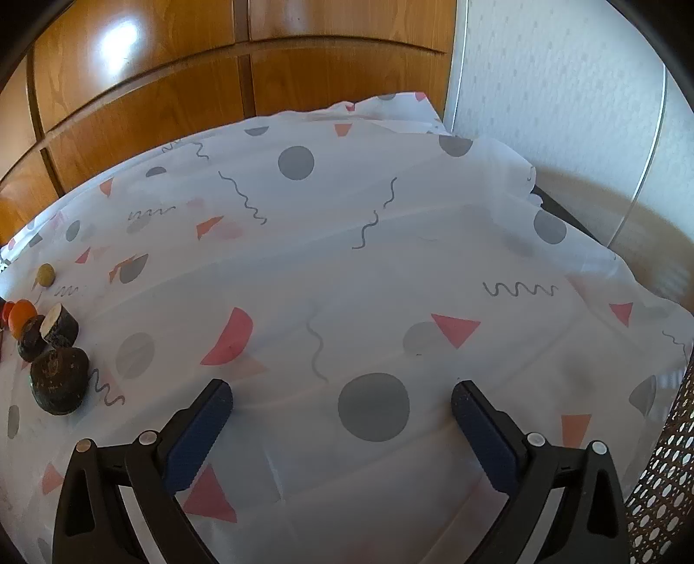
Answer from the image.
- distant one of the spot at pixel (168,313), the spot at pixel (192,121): spot at pixel (192,121)
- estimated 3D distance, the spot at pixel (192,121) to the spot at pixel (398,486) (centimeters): 49
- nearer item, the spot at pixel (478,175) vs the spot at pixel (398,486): spot at pixel (398,486)
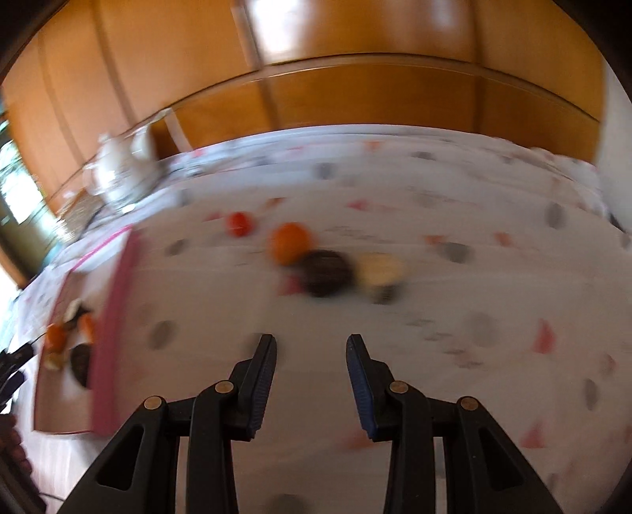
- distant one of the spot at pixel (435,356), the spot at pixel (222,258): spot at pixel (222,258)
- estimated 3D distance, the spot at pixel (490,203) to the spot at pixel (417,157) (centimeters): 12
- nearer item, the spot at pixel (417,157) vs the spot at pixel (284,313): spot at pixel (284,313)
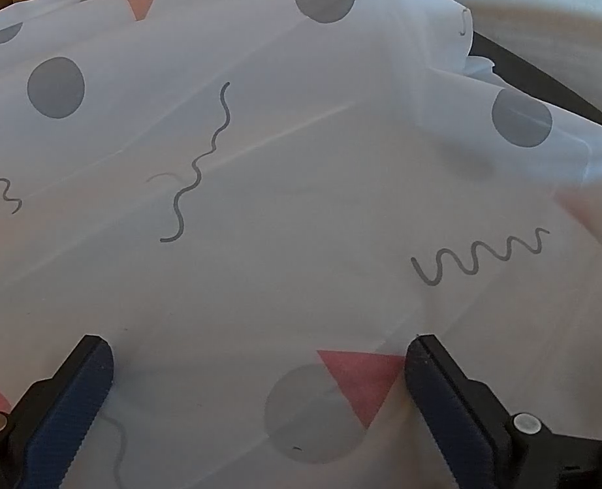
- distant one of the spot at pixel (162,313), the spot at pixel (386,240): spot at pixel (386,240)
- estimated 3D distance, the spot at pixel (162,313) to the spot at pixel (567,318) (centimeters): 14
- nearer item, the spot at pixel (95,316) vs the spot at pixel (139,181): spot at pixel (95,316)
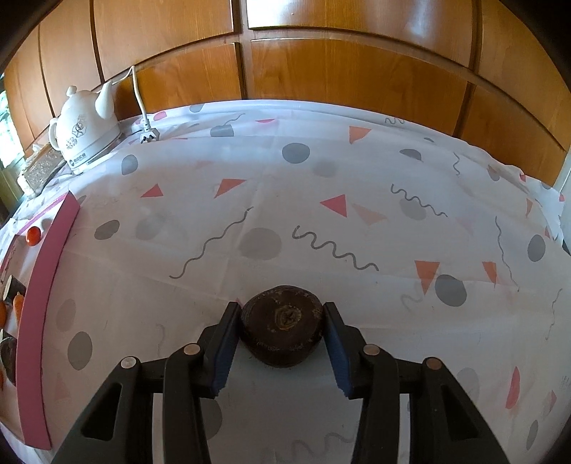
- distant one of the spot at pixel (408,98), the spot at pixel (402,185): spot at pixel (408,98)
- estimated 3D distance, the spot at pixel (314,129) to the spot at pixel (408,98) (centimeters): 20
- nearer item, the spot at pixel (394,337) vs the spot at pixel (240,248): spot at pixel (394,337)
